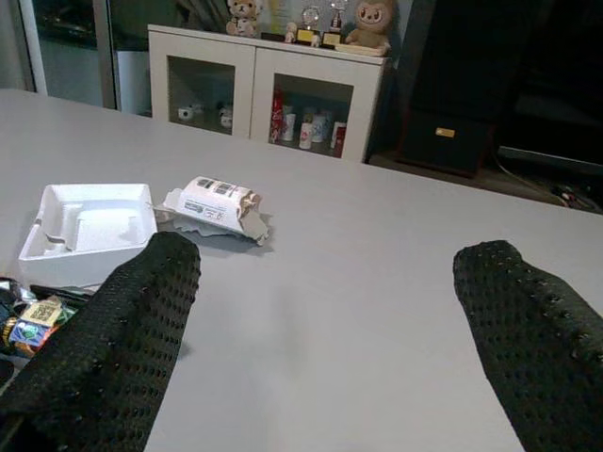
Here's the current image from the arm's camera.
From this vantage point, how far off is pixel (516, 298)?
approximately 0.076 metres
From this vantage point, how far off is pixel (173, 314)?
approximately 0.081 metres
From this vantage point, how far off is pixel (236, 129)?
approximately 1.158 metres
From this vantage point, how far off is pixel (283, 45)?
approximately 1.033 metres
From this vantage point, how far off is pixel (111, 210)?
approximately 0.415 metres
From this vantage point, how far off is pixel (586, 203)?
approximately 0.958 metres
